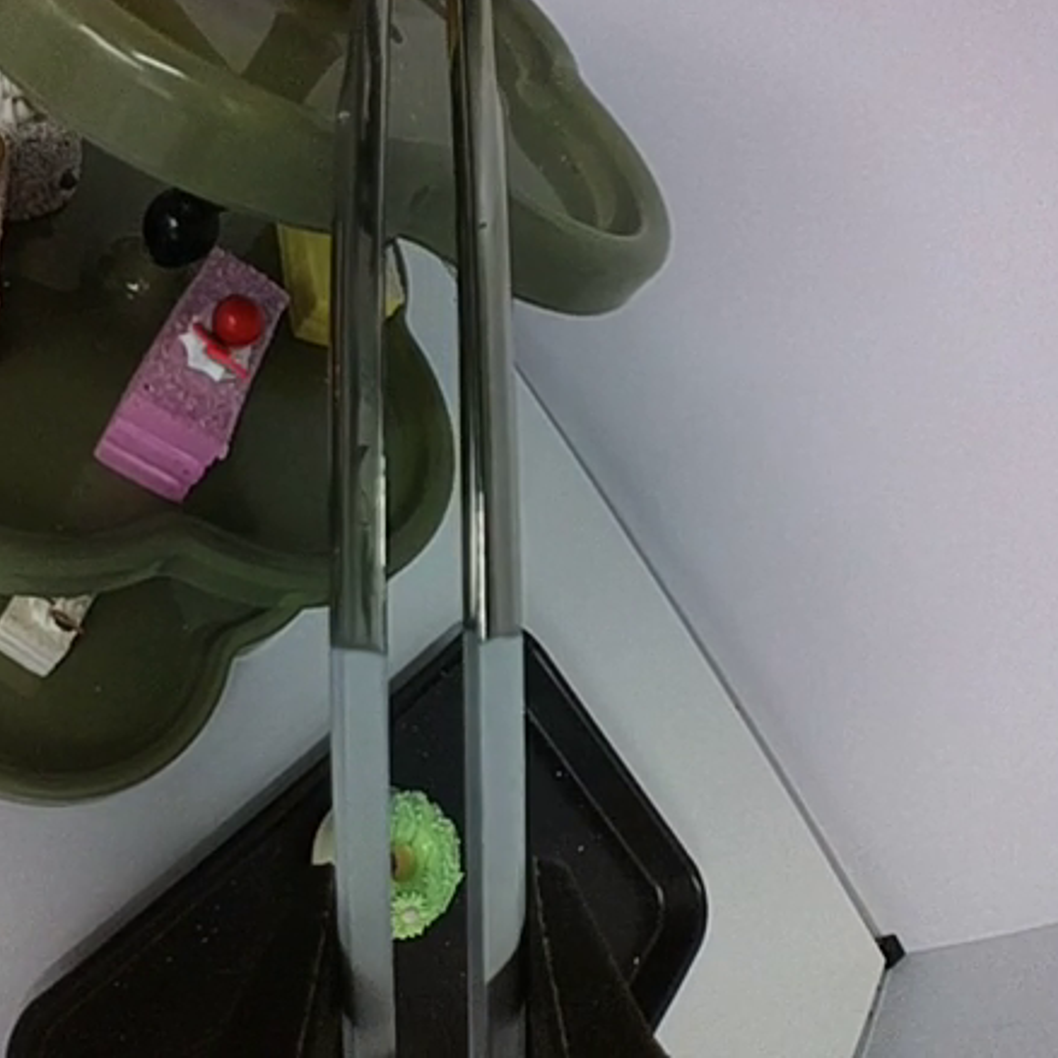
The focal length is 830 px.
**Question:** Planning a pinch grasp on the pink swirl cake at (177, 418): how wide is it? Tell me briefly.
**Answer:** Probably around 2.7 centimeters.

**Question:** Quick one: depth of the pink swirl cake at (177, 418)? Tell me briefly.
**Answer:** About 19.5 centimeters.

**Question:** what is distance of the black tray to the camera
Answer in a sentence.
**Answer:** It's 26.5 centimeters away.

